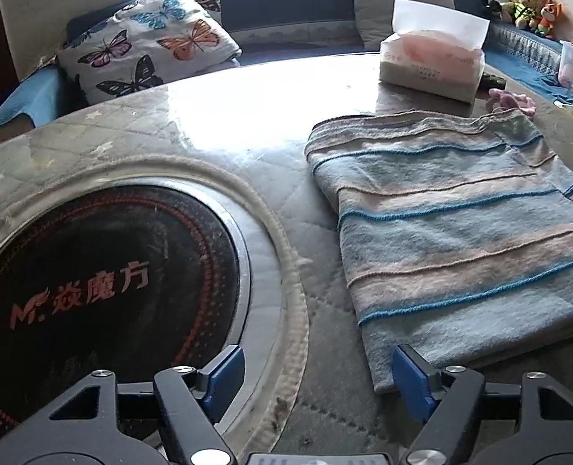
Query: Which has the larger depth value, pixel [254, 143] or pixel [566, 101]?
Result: pixel [566, 101]
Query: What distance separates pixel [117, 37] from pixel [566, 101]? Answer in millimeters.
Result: 1908 millimetres
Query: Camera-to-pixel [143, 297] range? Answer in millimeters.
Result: 214 millimetres
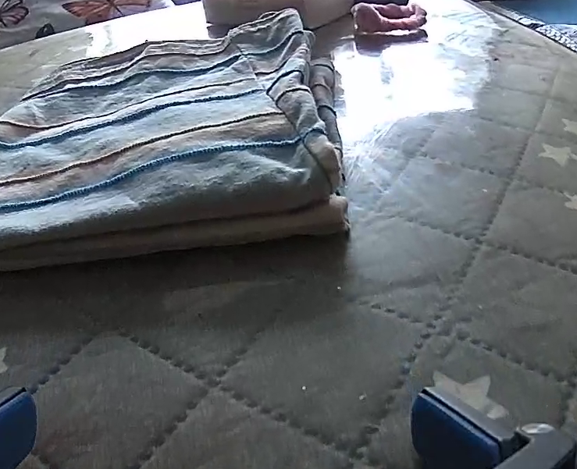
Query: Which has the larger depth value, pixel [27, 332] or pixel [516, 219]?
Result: pixel [516, 219]
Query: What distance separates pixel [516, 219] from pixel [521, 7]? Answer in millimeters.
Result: 1780 millimetres
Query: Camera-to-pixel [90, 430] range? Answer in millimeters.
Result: 170 millimetres
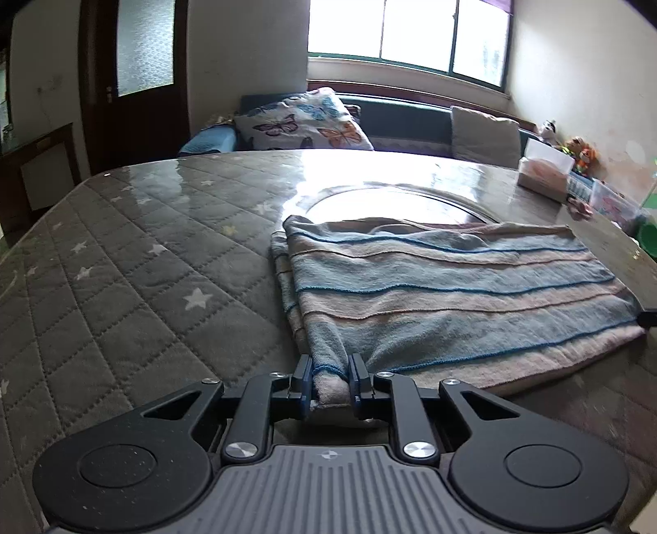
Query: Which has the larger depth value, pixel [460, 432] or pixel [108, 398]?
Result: pixel [108, 398]
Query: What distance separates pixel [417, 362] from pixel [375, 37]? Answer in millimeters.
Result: 2953 millimetres
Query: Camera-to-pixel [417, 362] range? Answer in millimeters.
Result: 177 millimetres
